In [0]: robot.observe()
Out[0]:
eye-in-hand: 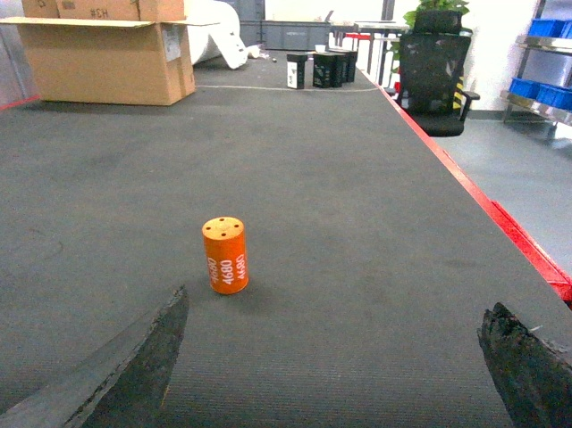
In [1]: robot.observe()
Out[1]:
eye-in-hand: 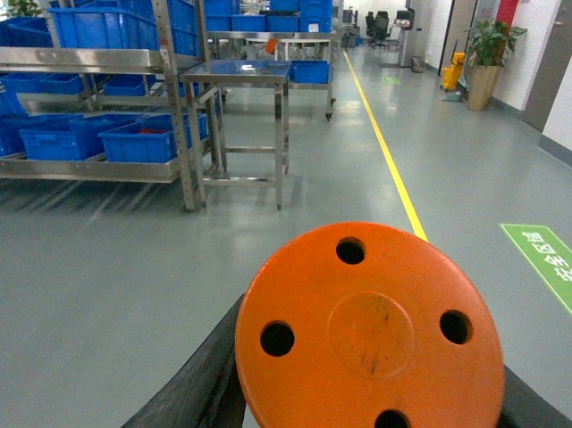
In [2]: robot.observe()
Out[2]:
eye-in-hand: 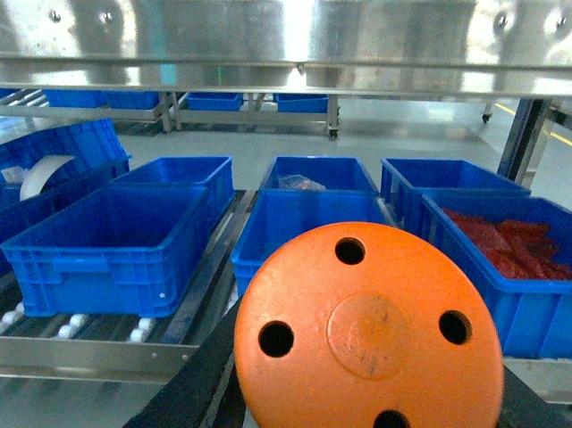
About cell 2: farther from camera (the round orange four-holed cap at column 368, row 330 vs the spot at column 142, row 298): the spot at column 142, row 298
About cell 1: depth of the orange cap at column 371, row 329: 65 mm
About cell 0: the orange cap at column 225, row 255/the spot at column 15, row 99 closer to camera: the orange cap at column 225, row 255
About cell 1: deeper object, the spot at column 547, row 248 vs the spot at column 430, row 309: the spot at column 547, row 248
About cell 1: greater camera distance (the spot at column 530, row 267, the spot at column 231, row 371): the spot at column 530, row 267
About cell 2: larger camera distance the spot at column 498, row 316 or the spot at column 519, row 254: the spot at column 519, row 254
